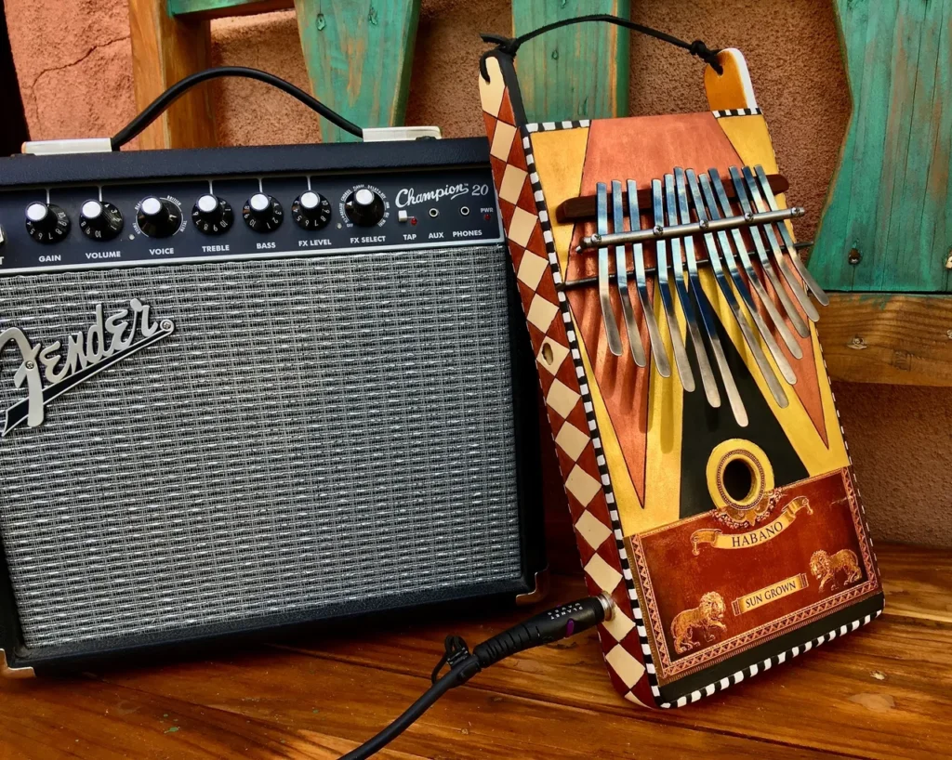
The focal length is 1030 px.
From where the picture was taken, the decorative sound hole rosette is about 63.8 cm away.
From where the picture was taken, the spot at (927, 185) is about 74.0 cm away.
From where the picture was taken, the kalimba is about 59.4 cm away.
From where the picture was taken, the spot at (623, 287) is about 59.7 cm away.
From where the picture was taken, the spot at (450, 63) is about 87.6 cm away.
